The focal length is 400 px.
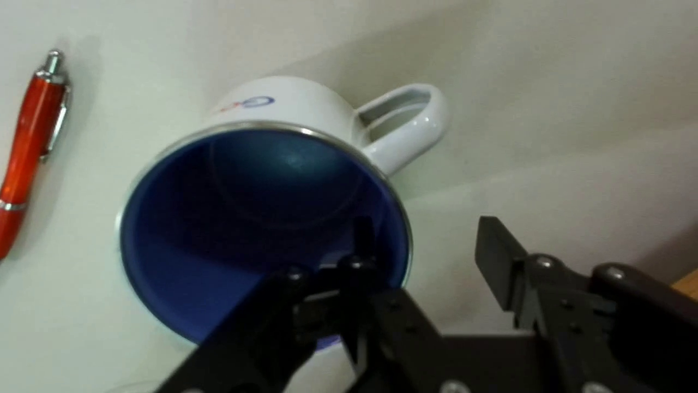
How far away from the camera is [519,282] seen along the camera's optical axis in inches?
5.02

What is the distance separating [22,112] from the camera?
0.578ft

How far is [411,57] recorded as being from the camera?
0.613 feet

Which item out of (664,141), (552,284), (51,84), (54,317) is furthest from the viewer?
(54,317)

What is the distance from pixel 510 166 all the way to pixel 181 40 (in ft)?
0.58

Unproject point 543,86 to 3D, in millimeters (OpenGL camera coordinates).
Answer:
(96, 56, -199)

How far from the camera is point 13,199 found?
193 millimetres

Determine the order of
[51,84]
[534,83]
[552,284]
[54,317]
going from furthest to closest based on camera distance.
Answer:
1. [54,317]
2. [534,83]
3. [51,84]
4. [552,284]

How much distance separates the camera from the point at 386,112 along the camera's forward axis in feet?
0.65

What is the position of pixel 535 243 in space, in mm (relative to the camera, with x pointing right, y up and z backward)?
(115, -28, -250)

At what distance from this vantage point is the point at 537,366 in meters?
0.09

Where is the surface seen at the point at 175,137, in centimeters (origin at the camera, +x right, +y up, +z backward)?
(-8.6, 3.0, -19.7)

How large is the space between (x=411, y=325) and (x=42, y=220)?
21.6 cm

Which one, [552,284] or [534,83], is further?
[534,83]

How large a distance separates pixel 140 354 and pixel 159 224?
0.523 ft

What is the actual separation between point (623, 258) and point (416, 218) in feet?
0.48

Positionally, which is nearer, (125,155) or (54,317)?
(125,155)

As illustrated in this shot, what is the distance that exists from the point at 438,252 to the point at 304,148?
10.6cm

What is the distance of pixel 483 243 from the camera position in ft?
0.52

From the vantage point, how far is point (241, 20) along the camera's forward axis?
0.17m

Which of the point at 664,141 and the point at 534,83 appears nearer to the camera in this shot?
the point at 534,83

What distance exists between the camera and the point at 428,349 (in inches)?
3.15

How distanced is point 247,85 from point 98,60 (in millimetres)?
65
